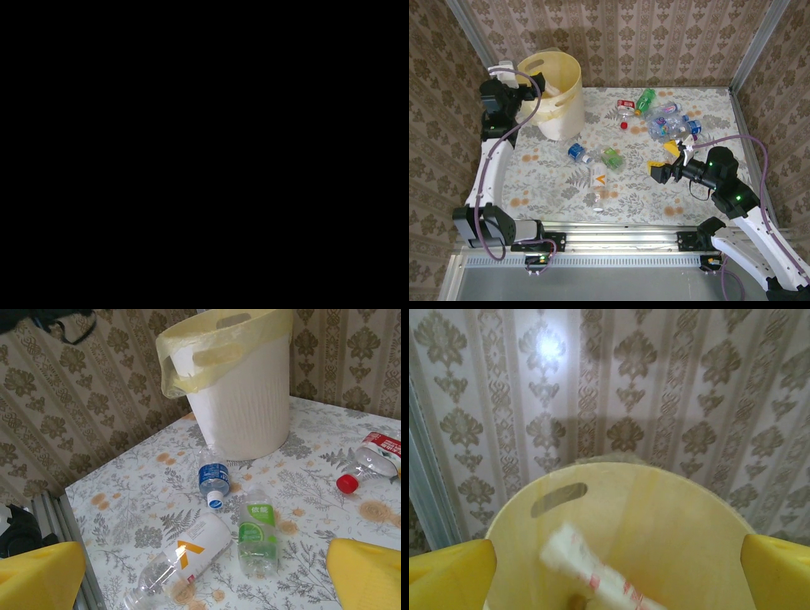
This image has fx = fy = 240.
The lateral offset of the bin seen at (659, 497) from the gripper fingertips is 6.6 cm to the right.
In the gripper's forward direction, the gap from the tips to the bin seen at (659, 497) measures 22.1 cm.
